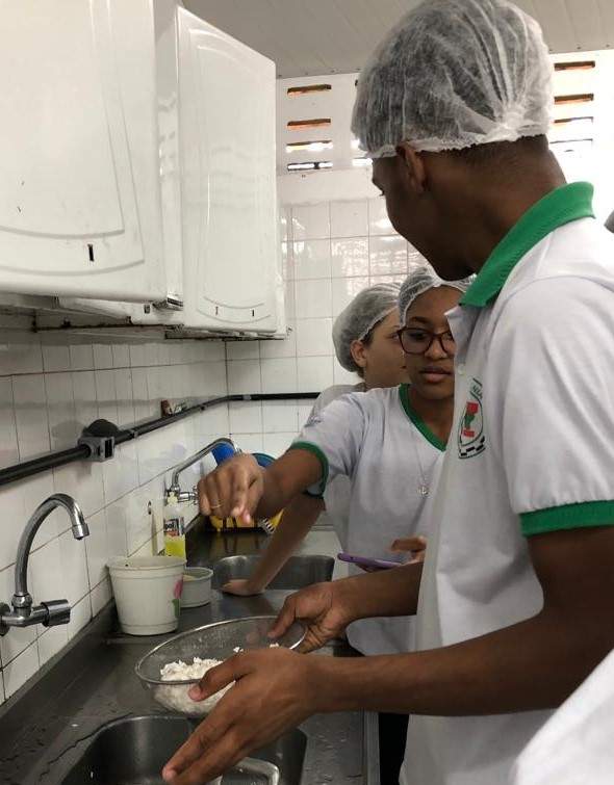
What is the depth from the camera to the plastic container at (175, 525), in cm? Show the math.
Opposite edges: (172, 491), (175, 557)
Actual size across the view ≈ 20.1 cm
Size in the image = √((175 − 172)² + (557 − 491)²) = 66 px
Focal length ≈ 650 px
Depth = focal length × actual size ÷ size in the image = 650 × 20.1 ÷ 66 = 198.0 cm
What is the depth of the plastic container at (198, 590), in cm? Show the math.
Opposite edges: (196, 566), (196, 607)
Actual size across the view ≈ 11.7 cm
Size in the image = 607 − 566 = 41 px
Depth = focal length × actual size ÷ size in the image = 650 × 11.7 ÷ 41 = 185.5 cm
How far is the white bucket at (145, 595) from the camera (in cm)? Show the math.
Opposite edges: (145, 556), (145, 636)
Actual size across the view ≈ 19.8 cm
Size in the image = 636 − 556 = 80 px
Depth = focal length × actual size ÷ size in the image = 650 × 19.8 ÷ 80 = 160.9 cm
